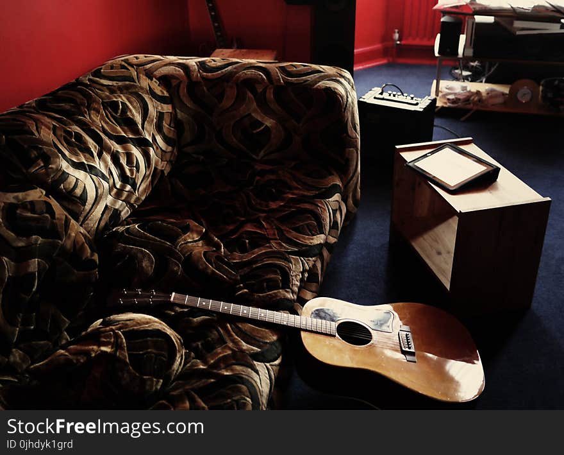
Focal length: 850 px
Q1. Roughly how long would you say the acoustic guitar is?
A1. 0.96 m

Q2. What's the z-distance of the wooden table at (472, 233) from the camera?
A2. 2.45 m

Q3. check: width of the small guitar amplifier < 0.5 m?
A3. yes

